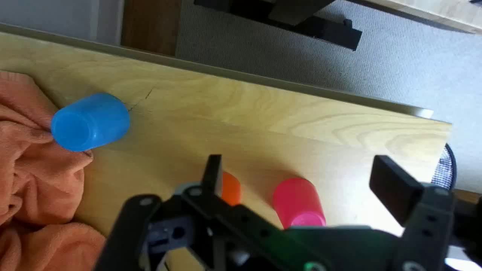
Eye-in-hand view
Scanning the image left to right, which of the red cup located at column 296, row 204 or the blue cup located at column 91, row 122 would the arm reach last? The red cup
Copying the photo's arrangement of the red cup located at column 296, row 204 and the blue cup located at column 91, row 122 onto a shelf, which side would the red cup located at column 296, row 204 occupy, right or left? Right
